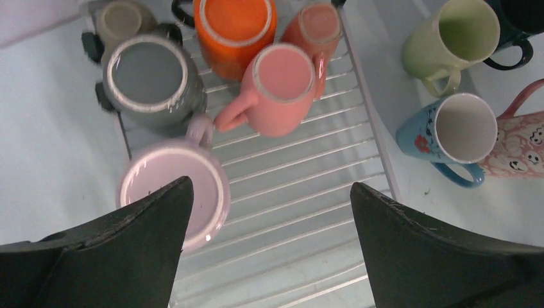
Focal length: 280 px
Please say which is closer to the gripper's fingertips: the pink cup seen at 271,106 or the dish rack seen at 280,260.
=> the pink cup
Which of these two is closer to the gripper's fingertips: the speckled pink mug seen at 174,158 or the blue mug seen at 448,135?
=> the speckled pink mug
